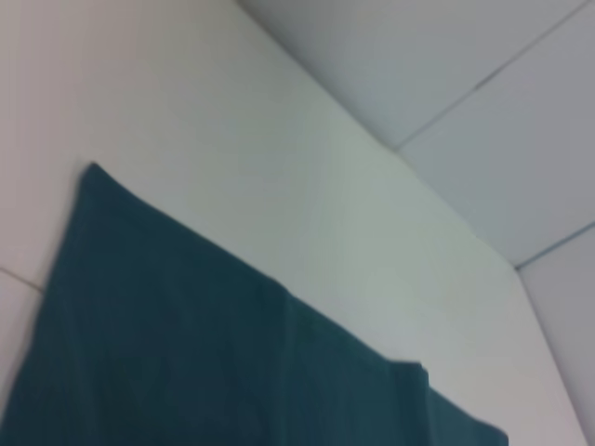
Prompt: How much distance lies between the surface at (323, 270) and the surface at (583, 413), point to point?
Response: 61.9 cm

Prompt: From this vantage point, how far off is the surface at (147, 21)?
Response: 56.0 cm

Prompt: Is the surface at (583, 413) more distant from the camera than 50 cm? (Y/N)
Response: Y

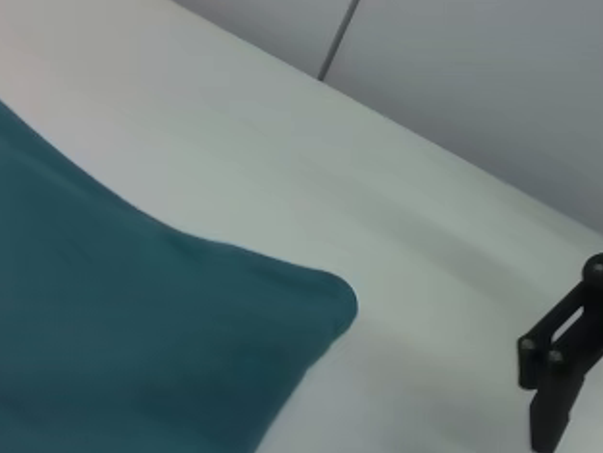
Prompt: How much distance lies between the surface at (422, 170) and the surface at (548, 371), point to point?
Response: 40.0 cm

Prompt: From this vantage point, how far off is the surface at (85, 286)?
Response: 45.9 cm

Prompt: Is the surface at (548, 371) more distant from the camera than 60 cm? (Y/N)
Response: N

